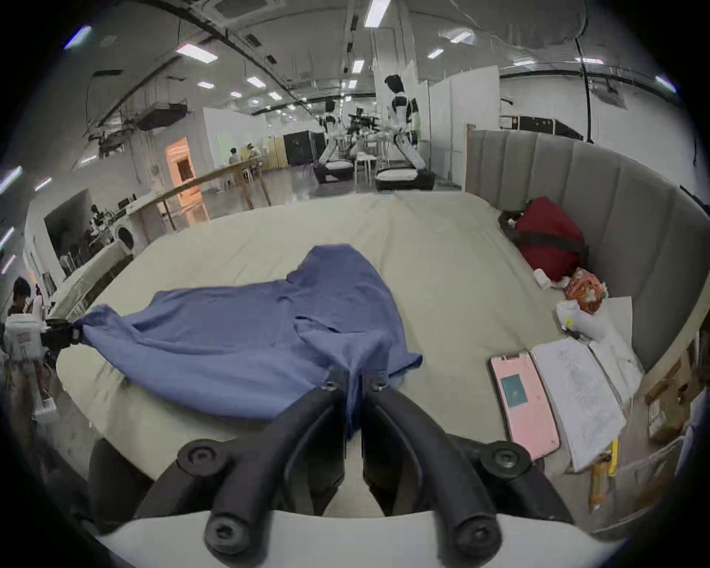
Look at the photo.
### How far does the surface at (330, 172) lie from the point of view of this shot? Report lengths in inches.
129.0

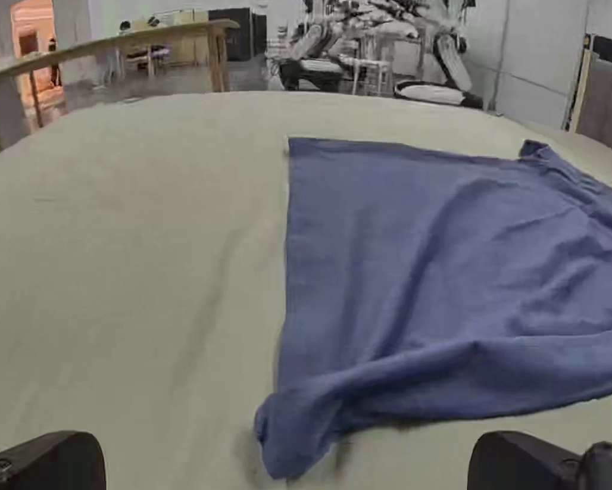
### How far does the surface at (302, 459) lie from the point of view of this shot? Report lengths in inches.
5.4

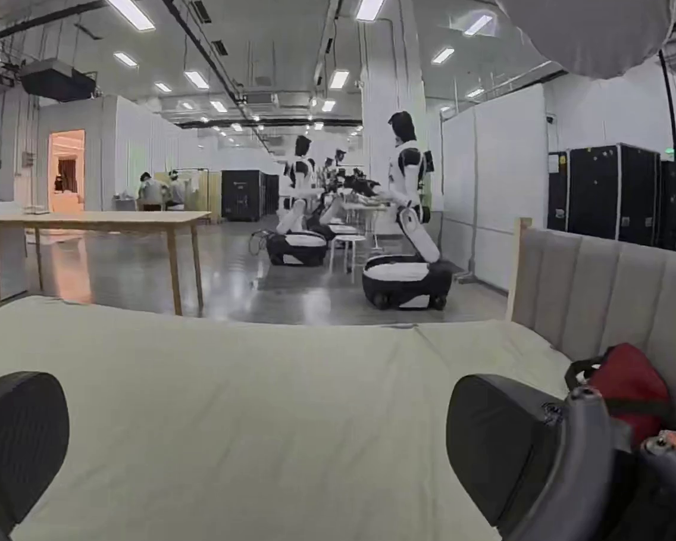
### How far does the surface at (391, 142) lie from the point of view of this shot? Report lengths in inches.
221.1

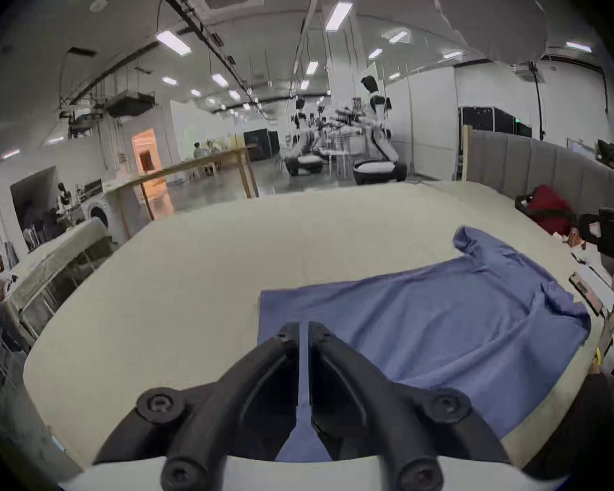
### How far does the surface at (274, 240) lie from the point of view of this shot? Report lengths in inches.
21.9

